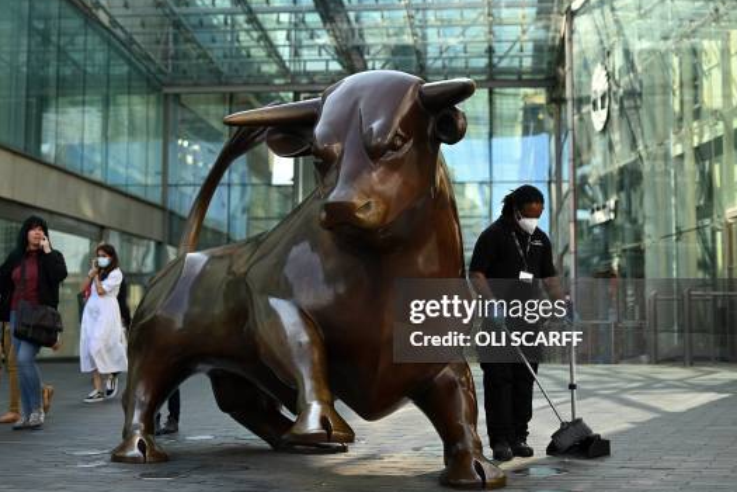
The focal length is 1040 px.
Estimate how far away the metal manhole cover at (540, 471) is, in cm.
594.7
